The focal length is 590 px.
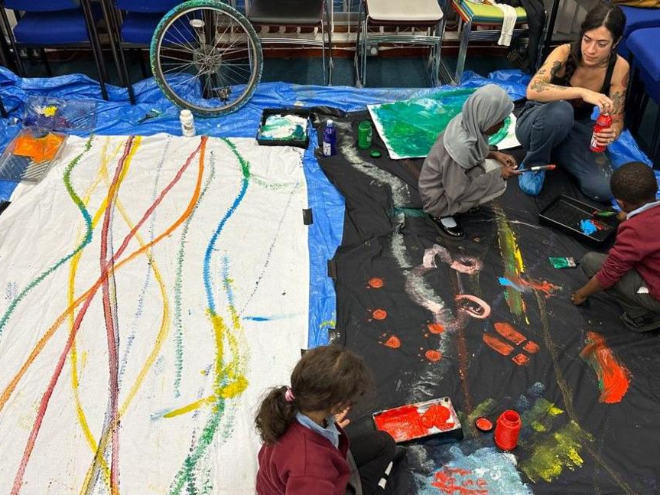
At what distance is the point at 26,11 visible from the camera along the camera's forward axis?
13.3ft

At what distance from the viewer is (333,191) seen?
330 centimetres

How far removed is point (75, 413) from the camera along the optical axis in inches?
88.8

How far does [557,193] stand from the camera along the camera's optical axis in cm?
328

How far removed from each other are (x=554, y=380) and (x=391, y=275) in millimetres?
861

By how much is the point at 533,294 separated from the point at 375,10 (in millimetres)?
2316

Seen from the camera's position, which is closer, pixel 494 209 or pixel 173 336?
pixel 173 336

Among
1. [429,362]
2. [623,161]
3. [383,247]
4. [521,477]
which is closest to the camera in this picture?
[521,477]

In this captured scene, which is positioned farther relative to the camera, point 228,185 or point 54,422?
point 228,185

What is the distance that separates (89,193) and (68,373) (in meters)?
1.20

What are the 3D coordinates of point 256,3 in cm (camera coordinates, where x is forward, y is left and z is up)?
(413, 51, 170)

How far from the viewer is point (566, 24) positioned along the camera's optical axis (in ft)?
15.3

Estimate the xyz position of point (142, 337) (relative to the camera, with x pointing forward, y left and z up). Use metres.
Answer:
(2.52, 0.79, -0.38)

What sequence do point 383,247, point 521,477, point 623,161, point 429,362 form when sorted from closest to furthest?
1. point 521,477
2. point 429,362
3. point 383,247
4. point 623,161

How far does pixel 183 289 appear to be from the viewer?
273 cm

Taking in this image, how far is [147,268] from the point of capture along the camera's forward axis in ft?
9.25

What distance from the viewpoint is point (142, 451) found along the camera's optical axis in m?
2.15

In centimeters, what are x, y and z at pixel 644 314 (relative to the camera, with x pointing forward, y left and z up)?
(249, -136, -29)

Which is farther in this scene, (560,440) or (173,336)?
(173,336)

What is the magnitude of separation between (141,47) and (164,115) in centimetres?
60

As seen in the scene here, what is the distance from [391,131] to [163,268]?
171 centimetres

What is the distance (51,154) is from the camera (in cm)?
350

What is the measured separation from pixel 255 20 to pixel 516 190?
207cm
